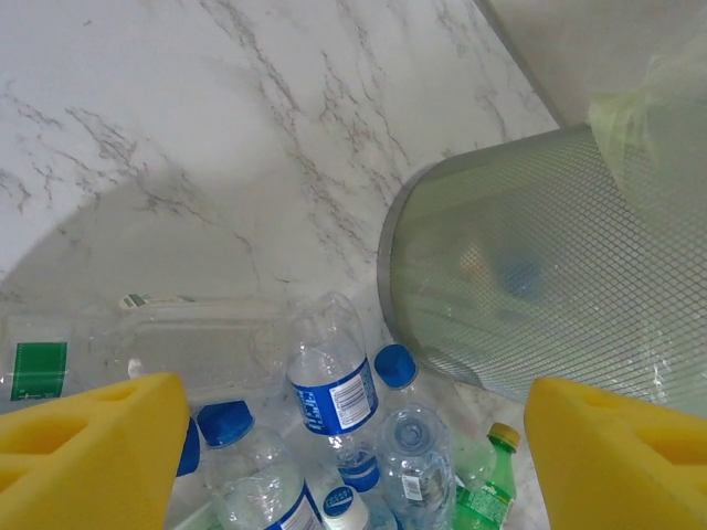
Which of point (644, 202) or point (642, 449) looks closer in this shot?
point (642, 449)

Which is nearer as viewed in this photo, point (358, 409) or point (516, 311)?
point (516, 311)

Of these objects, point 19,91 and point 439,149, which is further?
point 439,149

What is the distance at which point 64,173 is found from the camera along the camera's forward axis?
23.5 centimetres

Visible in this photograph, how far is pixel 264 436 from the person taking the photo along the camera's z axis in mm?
281

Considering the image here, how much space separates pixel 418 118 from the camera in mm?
404

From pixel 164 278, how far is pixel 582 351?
0.249 meters

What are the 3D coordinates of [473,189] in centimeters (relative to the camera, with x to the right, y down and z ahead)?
(8.8, -5.3, 31.2)

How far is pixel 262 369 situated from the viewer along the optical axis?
263 millimetres

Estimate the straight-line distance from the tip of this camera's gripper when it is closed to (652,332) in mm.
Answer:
178

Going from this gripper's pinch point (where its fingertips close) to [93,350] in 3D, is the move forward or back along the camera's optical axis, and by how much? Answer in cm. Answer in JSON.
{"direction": "forward", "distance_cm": 11.0}

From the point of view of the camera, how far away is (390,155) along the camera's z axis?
0.383 metres

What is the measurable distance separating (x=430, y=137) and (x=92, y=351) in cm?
33.3

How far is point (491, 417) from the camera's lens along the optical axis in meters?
0.490

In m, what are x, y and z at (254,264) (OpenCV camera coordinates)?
(-0.069, 0.001, 0.306)

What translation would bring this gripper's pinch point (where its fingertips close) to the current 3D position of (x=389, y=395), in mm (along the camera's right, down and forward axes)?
(29, 77, 253)

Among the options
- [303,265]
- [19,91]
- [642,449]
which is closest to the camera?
[642,449]

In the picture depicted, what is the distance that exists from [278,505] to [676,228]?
260mm

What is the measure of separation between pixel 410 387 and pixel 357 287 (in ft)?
0.309

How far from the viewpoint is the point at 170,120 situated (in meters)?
0.269

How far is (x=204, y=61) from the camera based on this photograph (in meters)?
0.281

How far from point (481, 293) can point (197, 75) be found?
9.23 inches

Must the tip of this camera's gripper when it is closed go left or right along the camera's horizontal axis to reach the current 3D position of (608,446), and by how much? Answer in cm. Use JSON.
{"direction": "right", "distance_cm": 3.8}

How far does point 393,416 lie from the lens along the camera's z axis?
0.301 meters

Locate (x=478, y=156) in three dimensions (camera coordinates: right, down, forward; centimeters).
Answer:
(10.2, -8.6, 34.6)

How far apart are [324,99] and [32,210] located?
21.1 cm

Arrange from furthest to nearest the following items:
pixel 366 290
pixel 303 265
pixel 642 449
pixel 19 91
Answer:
pixel 366 290 → pixel 303 265 → pixel 19 91 → pixel 642 449
